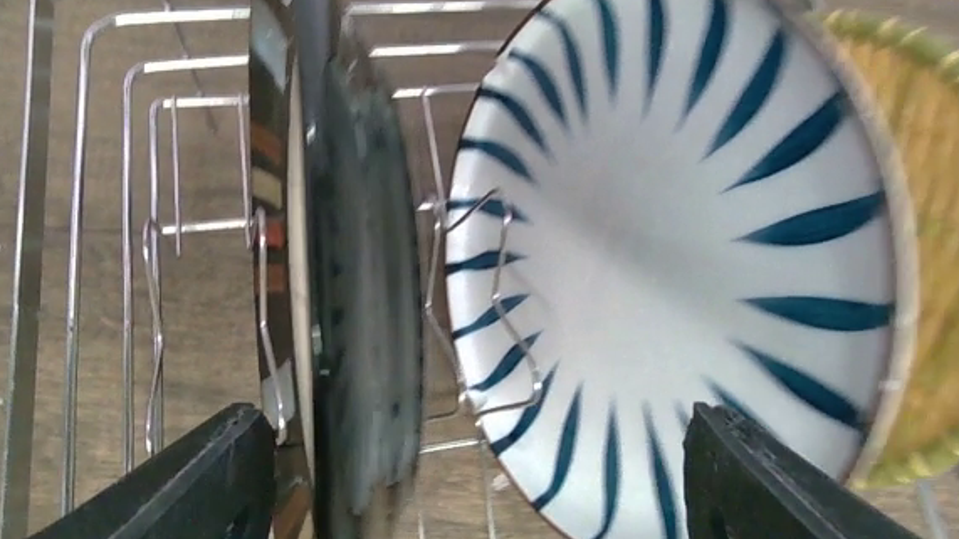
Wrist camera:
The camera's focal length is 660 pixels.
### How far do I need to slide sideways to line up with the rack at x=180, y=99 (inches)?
left: 6.0

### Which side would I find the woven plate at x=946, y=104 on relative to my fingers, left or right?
right

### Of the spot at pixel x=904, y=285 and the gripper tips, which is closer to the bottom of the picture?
the gripper tips

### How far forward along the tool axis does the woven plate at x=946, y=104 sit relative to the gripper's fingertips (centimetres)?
13.4

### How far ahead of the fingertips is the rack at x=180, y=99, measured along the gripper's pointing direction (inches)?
10.0

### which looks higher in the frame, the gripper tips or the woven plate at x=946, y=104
the woven plate at x=946, y=104

